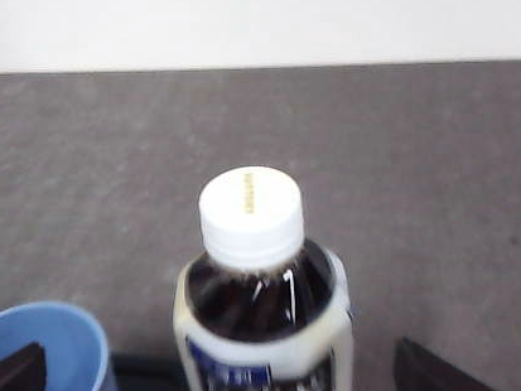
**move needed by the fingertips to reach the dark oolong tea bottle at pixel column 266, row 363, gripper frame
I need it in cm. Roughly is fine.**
1 cm to the right, then 3 cm down, then 4 cm forward

